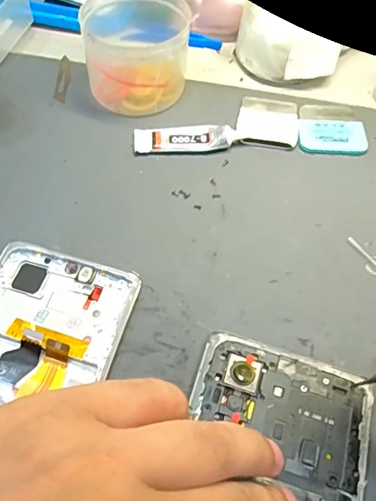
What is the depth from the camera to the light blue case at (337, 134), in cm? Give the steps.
Opposite edges: (298, 135), (367, 138)
Physical span across the line of sight ≈ 4.2 cm
Apparent span = √((367 - 298)² + (138 - 135)²) = 69 px
Focal length ≈ 450 px
Depth = focal length × physical span / apparent span = 450 × 4.2 / 69 = 27.4 cm
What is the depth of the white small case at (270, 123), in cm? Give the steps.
Opposite edges: (235, 123), (298, 123)
Physical span across the line of sight ≈ 3.9 cm
Apparent span = 298 - 235 = 63 px
Depth = focal length × physical span / apparent span = 450 × 3.9 / 63 = 27.9 cm
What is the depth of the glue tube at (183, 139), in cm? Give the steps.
Opposite edges: (133, 143), (235, 136)
Physical span across the line of sight ≈ 6.1 cm
Apparent span = √((235 - 133)² + (143 - 136)²) = 102 px
Depth = focal length × physical span / apparent span = 450 × 6.1 / 102 = 26.9 cm
